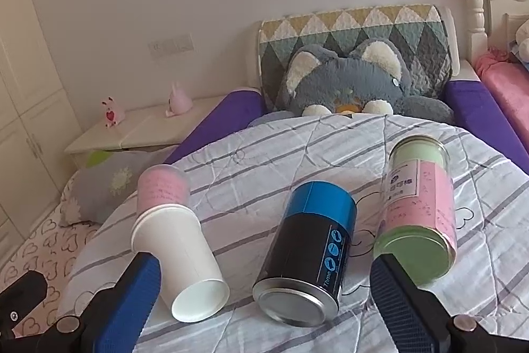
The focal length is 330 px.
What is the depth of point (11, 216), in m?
1.487
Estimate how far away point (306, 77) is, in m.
1.003
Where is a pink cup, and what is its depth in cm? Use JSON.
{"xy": [162, 184], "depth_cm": 36.7}
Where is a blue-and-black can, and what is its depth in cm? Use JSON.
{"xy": [297, 285], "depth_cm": 21.0}
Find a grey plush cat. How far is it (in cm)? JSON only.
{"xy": [321, 83], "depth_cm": 96.8}
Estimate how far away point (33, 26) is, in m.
1.546
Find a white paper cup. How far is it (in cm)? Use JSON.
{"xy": [194, 290], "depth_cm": 23.9}
